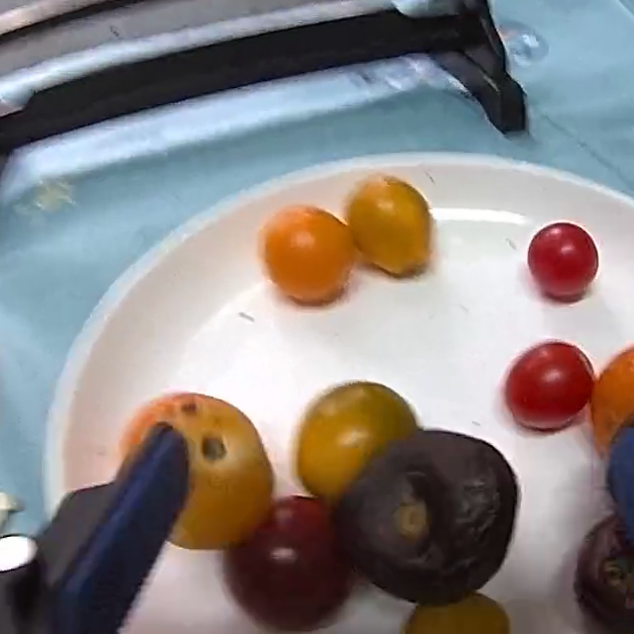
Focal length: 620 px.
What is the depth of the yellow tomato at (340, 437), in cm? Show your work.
True size ~ 3.8 cm
Edges: (296, 479), (391, 390)
Size in the image = sqrt((391 - 296)**2 + (479 - 390)**2) = 130 px
Depth = focal length * true size / size in the image = 620 * 3.8 / 130 = 18.1 cm
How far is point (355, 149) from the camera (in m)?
0.356
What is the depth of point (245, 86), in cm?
37.0
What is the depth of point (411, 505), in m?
0.139
